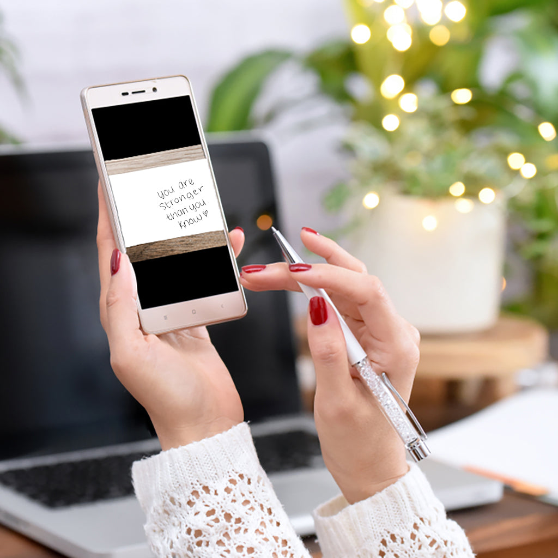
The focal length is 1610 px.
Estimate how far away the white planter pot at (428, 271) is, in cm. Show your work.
Endpoints: (352, 251), (504, 251)
True size ≈ 12.6 cm
Apparent size = 504 − 352 = 152 px
Depth = focal length × true size / apparent size = 1610 × 12.6 / 152 = 133.5 cm
